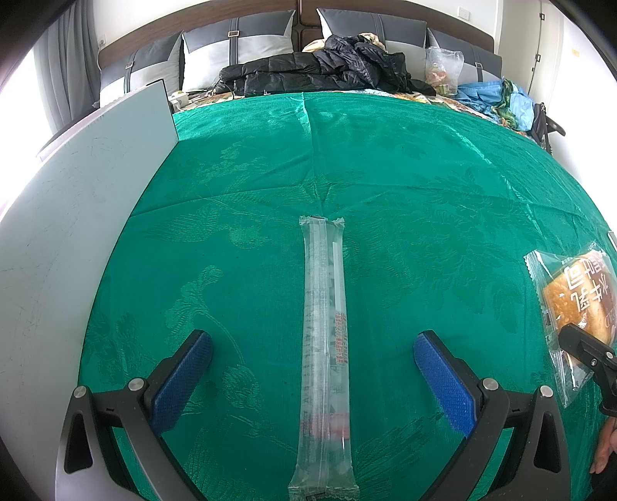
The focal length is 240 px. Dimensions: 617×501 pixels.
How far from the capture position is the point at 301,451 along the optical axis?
74 millimetres

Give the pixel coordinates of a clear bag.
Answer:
(442, 69)

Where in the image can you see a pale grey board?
(77,200)

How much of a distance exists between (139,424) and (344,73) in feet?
3.31

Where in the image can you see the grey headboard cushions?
(239,42)

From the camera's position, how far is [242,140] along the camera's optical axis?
243 millimetres

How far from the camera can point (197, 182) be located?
193 millimetres

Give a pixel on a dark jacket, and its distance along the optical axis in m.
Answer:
(320,71), 0.667 m

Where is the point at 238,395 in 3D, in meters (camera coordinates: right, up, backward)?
(-0.034, -0.061, -0.095)

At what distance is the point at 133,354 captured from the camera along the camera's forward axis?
101 mm

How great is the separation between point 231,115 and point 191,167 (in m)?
0.17

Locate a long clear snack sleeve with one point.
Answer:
(324, 346)

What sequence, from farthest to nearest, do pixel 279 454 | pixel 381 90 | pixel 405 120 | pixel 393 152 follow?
pixel 381 90 → pixel 405 120 → pixel 393 152 → pixel 279 454

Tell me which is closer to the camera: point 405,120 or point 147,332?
point 147,332

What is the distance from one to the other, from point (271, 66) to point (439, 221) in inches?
35.09

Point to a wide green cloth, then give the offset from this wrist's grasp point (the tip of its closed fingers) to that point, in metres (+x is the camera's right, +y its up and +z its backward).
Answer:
[385,161], offset (0.073, 0.137, -0.081)

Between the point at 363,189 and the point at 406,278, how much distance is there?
8.5cm

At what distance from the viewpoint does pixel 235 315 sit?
4.71 inches

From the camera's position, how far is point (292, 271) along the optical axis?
0.445ft

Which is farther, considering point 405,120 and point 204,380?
point 405,120

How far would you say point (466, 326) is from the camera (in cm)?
11.2

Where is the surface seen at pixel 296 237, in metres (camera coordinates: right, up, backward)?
(-0.010, 0.017, -0.151)

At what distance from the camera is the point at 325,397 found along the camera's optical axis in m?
0.08
